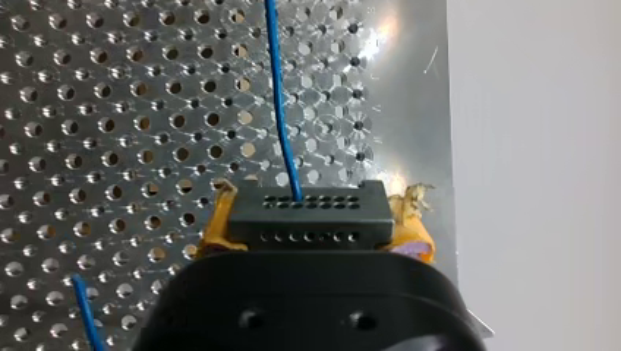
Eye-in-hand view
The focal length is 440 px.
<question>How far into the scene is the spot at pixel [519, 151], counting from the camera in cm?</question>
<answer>30.2 centimetres.</answer>
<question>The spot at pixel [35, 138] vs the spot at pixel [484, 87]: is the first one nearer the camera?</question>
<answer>Yes.</answer>
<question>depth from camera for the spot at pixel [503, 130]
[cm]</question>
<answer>29.9 centimetres.</answer>
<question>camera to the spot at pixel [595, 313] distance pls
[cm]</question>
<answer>32.3 centimetres.</answer>
